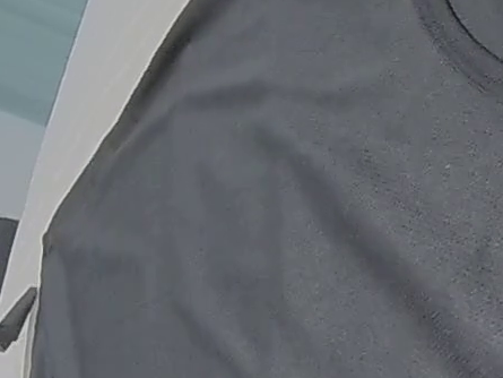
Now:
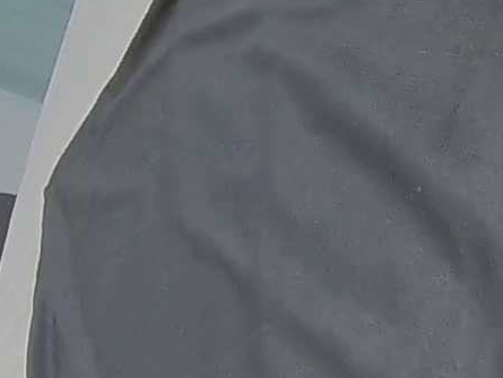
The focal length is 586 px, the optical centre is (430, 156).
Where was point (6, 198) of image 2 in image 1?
[7, 225]
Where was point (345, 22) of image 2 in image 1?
[360, 115]
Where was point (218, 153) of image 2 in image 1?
[224, 239]
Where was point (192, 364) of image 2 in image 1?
out of view
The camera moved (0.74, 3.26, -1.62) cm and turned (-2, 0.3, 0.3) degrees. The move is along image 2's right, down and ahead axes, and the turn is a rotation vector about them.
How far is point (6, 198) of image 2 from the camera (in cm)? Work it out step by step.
Same point in image 1: (7, 225)
Lens distortion: too large to triangulate
Depth ≈ 203.2 cm
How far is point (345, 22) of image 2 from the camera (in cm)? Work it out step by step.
Same point in image 1: (360, 115)
Lens distortion: small
With the camera's turn undone = (360, 115) rotated by (2, -0.3, -0.3) degrees = (356, 95)
Parallax in y = 95 - 22 = 73 px
Pixels from centre = 95 - 156 = -61 px
Depth = (focal length × move down - pixels from centre × move ahead) / parallax = (586 × 3.26 - (-61) × (-1.62)) / 73 = (1910.36 - 98.82) / 73 = 1811.54 / 73 = 24.8 cm
